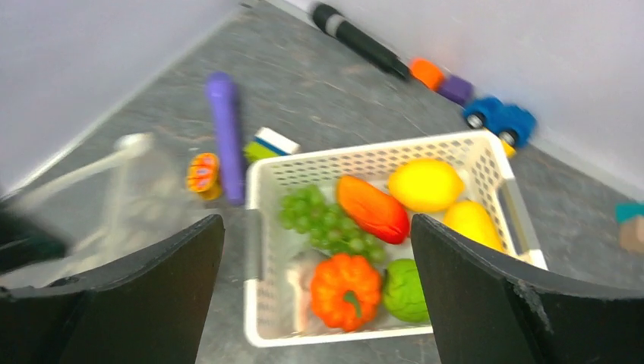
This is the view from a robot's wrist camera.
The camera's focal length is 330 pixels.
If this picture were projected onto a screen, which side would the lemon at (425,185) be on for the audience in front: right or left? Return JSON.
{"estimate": "right"}

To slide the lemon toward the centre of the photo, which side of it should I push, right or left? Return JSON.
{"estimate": "right"}

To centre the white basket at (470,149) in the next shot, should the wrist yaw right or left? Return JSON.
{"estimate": "right"}

